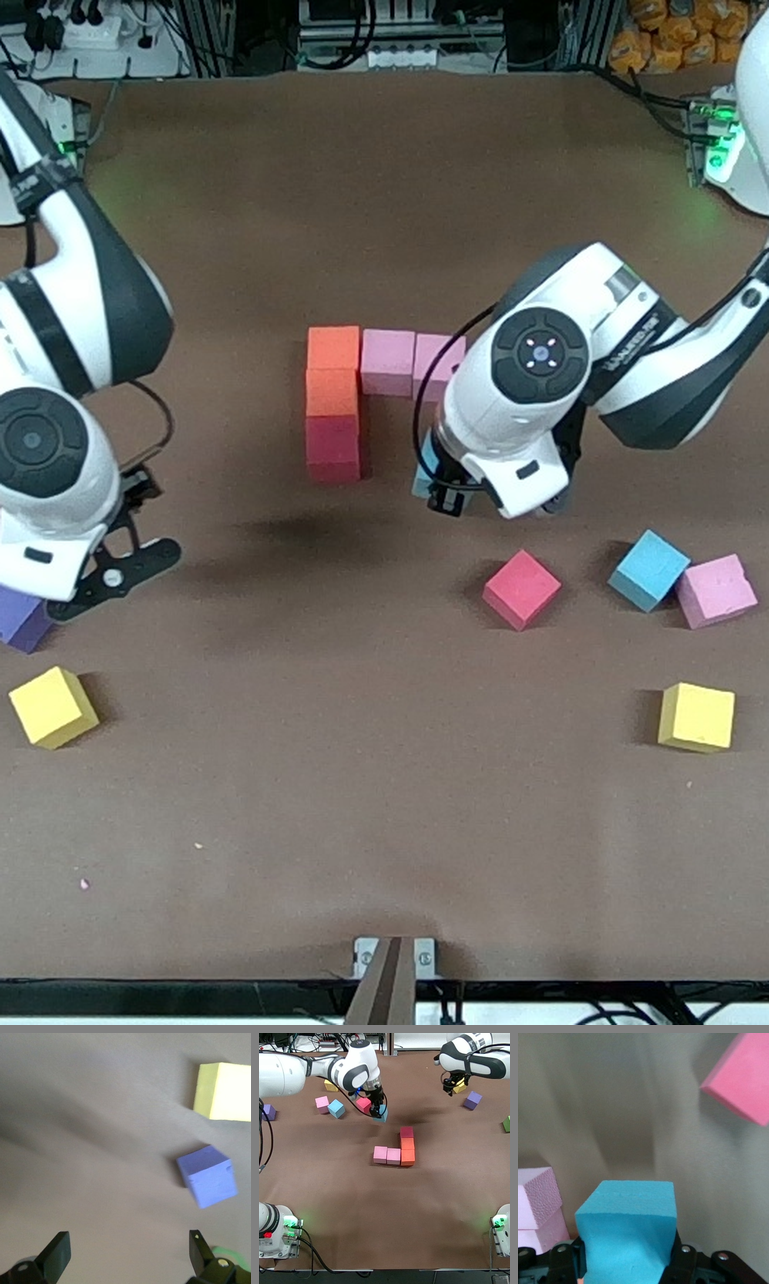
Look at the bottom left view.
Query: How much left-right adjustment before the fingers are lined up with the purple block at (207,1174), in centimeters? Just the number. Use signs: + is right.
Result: 10.0
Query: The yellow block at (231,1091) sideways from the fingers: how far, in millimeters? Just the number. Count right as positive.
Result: 115
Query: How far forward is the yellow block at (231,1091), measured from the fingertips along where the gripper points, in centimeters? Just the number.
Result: 8.7
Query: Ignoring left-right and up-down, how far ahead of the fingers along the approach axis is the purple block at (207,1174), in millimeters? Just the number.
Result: 115
